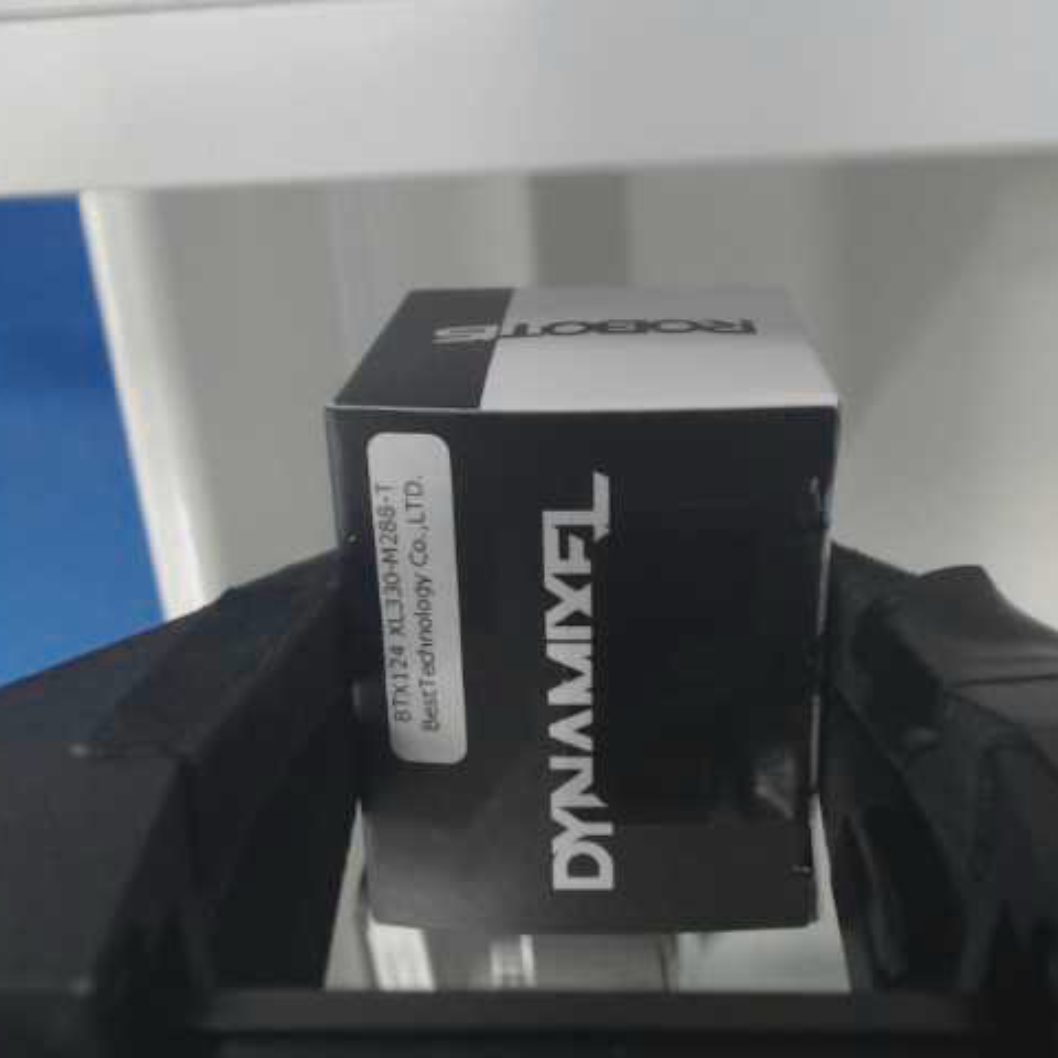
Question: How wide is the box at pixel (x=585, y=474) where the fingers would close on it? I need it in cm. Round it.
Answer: 4 cm

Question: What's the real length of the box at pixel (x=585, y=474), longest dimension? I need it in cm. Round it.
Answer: 7 cm

